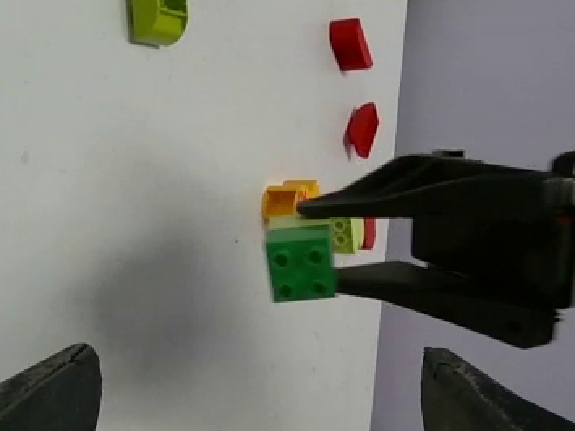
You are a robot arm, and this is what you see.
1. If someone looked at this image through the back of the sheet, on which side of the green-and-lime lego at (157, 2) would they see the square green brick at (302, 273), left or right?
left
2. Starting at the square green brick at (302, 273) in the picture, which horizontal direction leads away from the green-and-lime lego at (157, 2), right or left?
right
